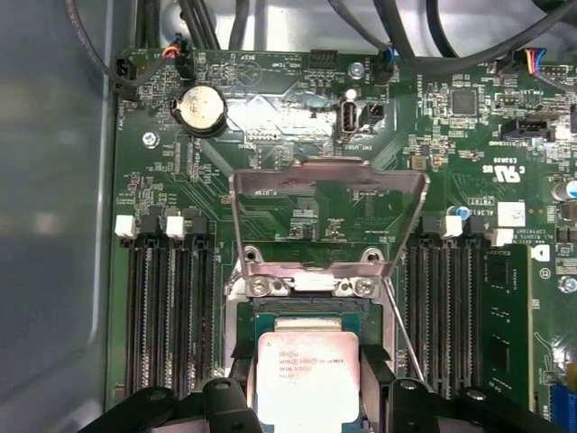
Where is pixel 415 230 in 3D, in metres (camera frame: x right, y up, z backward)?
(0.058, -0.004, -0.162)

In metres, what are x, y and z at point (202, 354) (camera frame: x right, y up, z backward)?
(-0.039, -0.060, -0.160)

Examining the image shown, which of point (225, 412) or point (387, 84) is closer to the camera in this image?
point (225, 412)

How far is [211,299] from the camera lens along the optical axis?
0.161m

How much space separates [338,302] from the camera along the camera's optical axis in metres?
0.158

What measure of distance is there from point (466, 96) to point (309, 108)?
77 mm

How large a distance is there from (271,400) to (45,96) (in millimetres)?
139

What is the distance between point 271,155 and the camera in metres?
0.167

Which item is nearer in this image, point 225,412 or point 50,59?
point 225,412

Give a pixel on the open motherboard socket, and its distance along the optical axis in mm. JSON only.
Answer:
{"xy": [306, 305], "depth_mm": 156}

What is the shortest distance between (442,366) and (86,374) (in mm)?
155

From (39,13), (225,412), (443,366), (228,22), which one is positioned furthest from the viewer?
(228,22)

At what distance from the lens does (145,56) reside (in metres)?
0.167

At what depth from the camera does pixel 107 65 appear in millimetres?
158

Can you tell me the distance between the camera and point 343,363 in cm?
14.3

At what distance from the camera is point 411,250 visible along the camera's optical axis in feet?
0.538

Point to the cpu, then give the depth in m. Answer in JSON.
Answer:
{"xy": [306, 383], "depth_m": 0.142}

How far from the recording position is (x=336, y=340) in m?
0.144

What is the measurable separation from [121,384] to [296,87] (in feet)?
0.519
